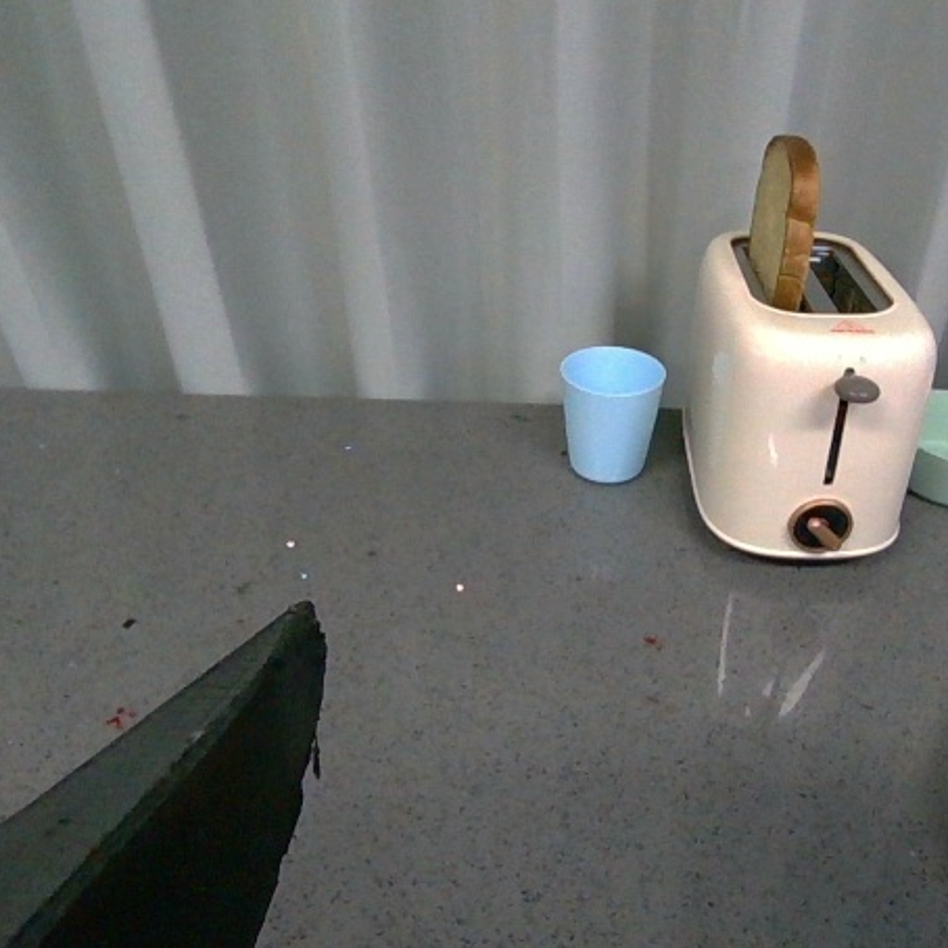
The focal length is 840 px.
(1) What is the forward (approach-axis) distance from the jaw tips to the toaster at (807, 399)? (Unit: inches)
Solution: 14.0 inches
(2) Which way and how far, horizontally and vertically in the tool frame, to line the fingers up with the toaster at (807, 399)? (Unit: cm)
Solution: 11.7 centimetres right, then 14.2 centimetres down
